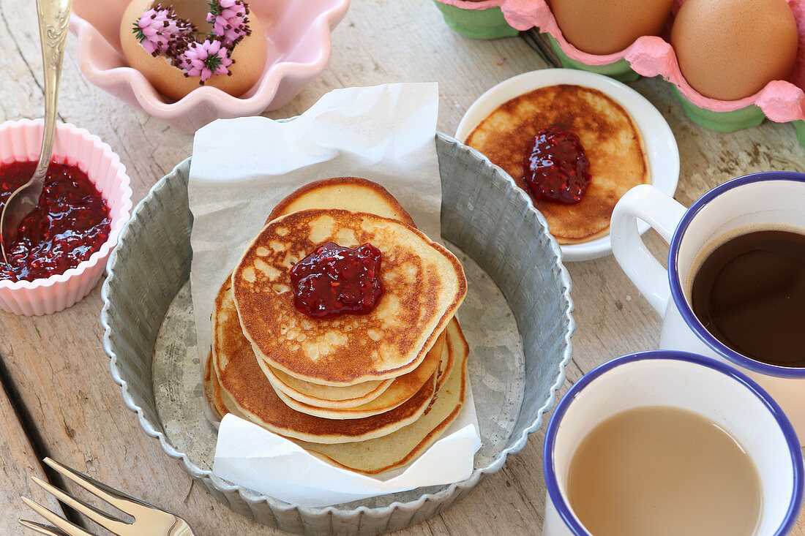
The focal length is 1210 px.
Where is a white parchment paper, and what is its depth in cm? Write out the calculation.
Position in the image: (242, 213)
Edge pixels: (313, 106), (316, 505)
Apparent span = sqrt((316 - 313)^2 + (505 - 106)^2) = 399 px
Physical span: about 18.1 cm
Depth = focal length * physical span / apparent span = 1210 * 18.1 / 399 = 54.9 cm
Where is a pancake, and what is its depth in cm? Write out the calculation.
Position in the image: (346, 335)
Edge pixels: (235, 299), (462, 299)
Apparent span = 462 - 235 = 227 px
Physical span: about 9.7 cm
Depth = focal length * physical span / apparent span = 1210 * 9.7 / 227 = 51.7 cm
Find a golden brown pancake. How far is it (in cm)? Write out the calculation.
Position in the image: (402, 437)
Edge pixels: (222, 415), (465, 391)
Apparent span = sqrt((465 - 222)^2 + (415 - 391)^2) = 244 px
Physical span: about 10.5 cm
Depth = focal length * physical span / apparent span = 1210 * 10.5 / 244 = 52.1 cm
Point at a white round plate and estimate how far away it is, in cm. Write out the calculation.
Position in the image: (617, 92)
Edge pixels: (500, 82), (678, 180)
Apparent span = sqrt((678 - 500)^2 + (180 - 82)^2) = 203 px
Physical span: about 10.1 cm
Depth = focal length * physical span / apparent span = 1210 * 10.1 / 203 = 60.2 cm
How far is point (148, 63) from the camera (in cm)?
57.4
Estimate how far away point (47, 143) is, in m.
0.561
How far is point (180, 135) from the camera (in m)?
0.612
